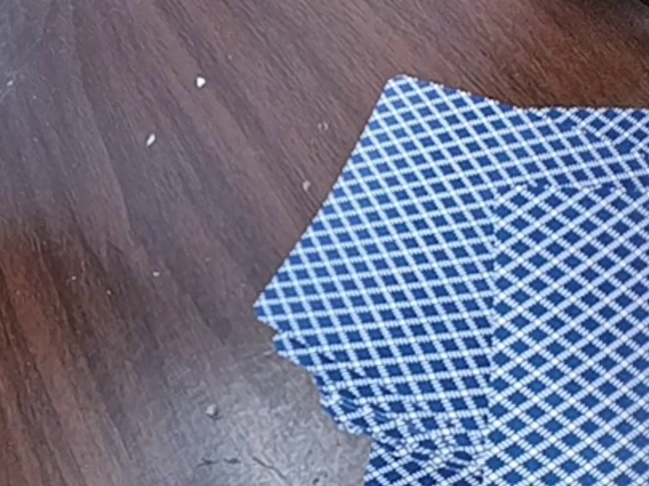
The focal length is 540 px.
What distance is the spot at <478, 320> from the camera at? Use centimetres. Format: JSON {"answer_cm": 10}
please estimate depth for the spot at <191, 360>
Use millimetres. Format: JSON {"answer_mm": 125}
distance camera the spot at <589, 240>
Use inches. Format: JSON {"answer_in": 4}
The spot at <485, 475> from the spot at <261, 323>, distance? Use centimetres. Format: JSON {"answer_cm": 6}
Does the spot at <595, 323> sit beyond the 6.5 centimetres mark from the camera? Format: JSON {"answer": true}
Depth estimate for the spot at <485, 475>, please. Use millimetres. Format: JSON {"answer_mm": 87}
